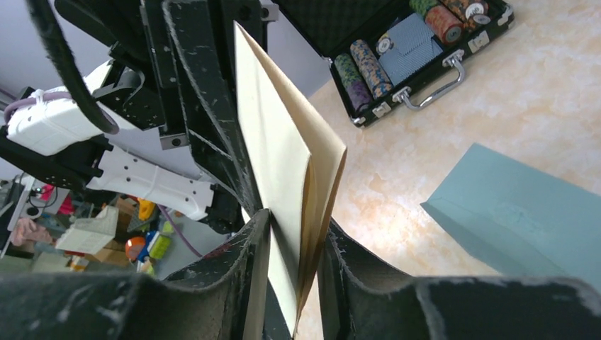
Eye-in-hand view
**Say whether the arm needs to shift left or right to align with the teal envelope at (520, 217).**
right

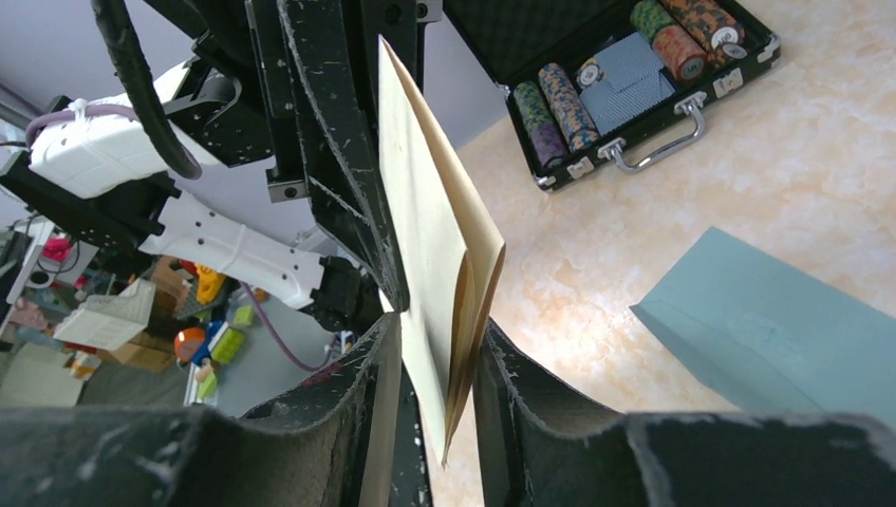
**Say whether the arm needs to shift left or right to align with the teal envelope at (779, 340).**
right

